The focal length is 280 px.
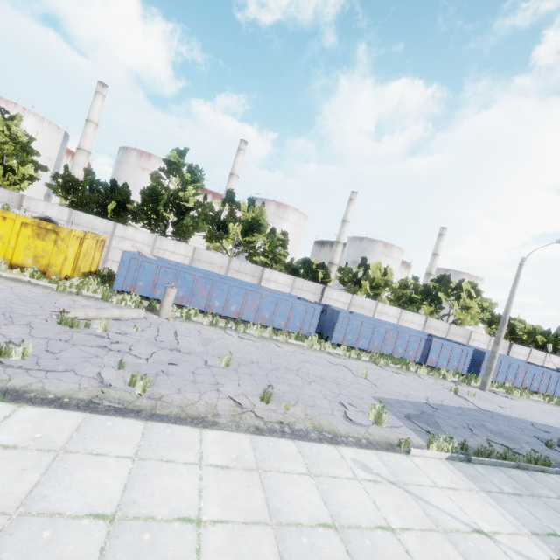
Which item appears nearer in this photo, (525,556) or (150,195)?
(525,556)

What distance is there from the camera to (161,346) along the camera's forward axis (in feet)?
29.8

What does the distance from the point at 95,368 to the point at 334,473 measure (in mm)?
5720

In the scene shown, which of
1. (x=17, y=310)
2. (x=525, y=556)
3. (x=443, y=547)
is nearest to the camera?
(x=443, y=547)

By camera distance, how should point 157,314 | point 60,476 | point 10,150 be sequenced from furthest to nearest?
1. point 10,150
2. point 157,314
3. point 60,476

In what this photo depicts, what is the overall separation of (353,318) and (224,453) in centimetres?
1466

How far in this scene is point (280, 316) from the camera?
17125mm

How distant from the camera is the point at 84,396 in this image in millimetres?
5395

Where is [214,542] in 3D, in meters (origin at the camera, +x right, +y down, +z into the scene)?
(-0.78, 3.15, 3.36)

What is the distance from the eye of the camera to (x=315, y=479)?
501 cm

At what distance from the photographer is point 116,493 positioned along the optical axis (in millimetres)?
3607

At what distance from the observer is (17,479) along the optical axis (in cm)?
341

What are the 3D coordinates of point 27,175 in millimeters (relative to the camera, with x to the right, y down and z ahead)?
(-18426, -7632, 20438)

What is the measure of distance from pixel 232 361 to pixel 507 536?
754cm

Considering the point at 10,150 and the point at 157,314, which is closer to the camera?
the point at 157,314

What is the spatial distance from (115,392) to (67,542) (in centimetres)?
318

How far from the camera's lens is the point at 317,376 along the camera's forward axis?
10.9 meters

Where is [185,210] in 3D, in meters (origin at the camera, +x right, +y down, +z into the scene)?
(-8.70, -6.37, 25.66)

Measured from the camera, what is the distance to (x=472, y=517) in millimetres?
5234

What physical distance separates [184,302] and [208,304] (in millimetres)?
1335

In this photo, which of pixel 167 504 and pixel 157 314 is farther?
pixel 157 314

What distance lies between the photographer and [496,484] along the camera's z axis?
672cm

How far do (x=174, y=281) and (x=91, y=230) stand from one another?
32.7 ft
